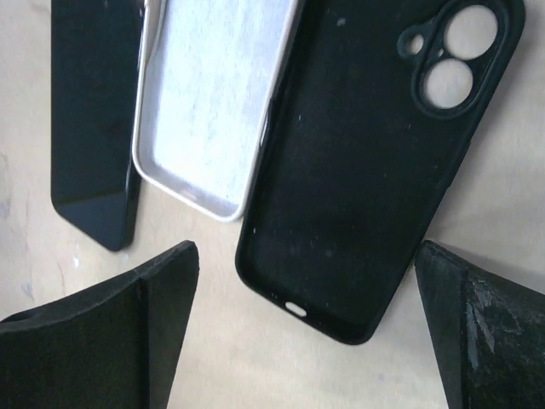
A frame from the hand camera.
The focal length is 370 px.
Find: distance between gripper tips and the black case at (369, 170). About 4.0 centimeters
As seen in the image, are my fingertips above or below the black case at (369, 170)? Below
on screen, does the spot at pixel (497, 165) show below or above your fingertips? Above
